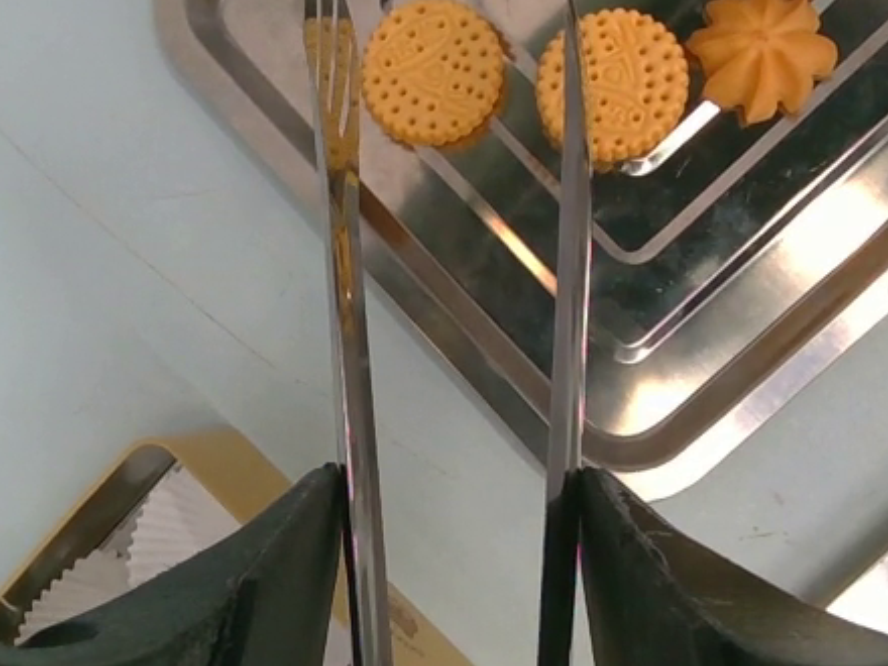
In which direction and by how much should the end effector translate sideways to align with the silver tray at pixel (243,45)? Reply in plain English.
0.077 m left, more or less.
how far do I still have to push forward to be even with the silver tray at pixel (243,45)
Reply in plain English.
Looks like 0.193 m.
